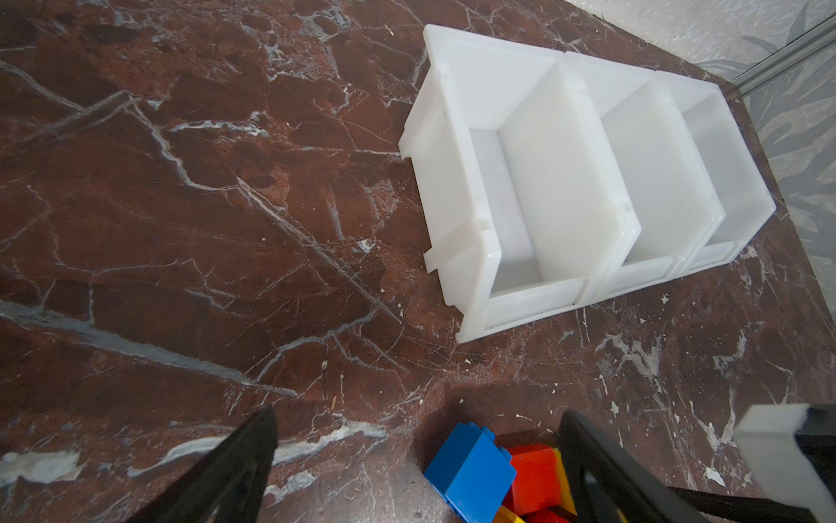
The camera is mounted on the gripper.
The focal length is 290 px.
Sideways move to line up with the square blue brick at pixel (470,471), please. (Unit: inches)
Something like 1.3 inches to the right.
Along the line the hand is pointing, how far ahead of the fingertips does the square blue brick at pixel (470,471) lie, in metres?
0.038 metres more.
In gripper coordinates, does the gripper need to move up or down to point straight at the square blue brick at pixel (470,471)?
Go down.
